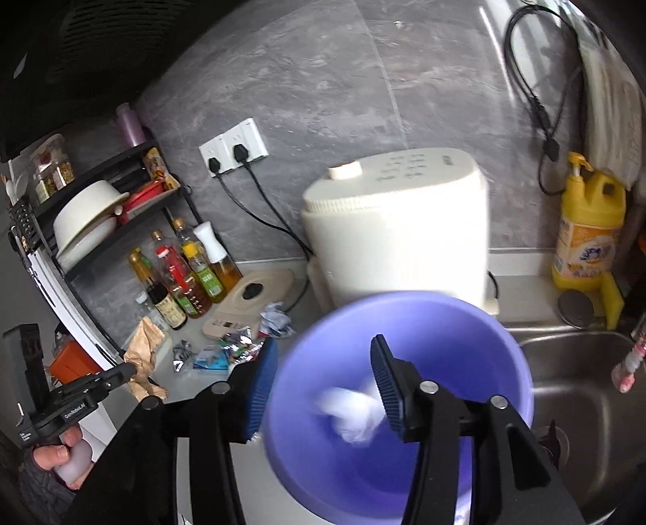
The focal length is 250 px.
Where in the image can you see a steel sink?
(582, 388)

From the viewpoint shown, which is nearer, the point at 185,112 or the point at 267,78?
the point at 267,78

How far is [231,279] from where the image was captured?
64.2 centimetres

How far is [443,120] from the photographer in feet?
0.959

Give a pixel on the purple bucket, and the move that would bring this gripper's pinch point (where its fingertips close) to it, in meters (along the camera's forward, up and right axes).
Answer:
[509, 355], offset (0.003, -0.020, 0.130)

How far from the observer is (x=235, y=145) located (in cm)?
44.1

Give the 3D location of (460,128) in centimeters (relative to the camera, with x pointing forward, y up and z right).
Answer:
(28.7, 22.7, 21.1)

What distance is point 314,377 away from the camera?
21.8 cm

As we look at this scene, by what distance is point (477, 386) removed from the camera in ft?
0.578

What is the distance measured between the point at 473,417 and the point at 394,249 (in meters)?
0.162

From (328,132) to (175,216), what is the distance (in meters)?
0.547

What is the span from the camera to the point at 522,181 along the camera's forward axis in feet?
0.942

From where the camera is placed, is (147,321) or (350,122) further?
(350,122)

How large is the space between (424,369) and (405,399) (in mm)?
203

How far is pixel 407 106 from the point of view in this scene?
0.300 metres

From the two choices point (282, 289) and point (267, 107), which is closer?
point (267, 107)

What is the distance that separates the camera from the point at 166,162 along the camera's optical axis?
541 millimetres

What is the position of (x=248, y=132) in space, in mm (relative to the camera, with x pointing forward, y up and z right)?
(414, 283, -148)

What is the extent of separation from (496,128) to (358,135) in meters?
0.231

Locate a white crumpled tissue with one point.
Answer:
(355, 416)
